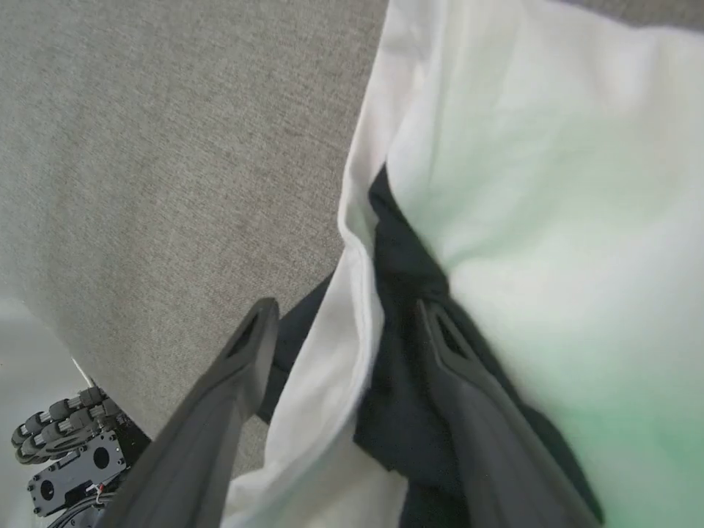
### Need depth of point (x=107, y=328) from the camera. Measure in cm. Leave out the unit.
17.5

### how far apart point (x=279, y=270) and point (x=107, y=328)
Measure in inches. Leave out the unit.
4.1

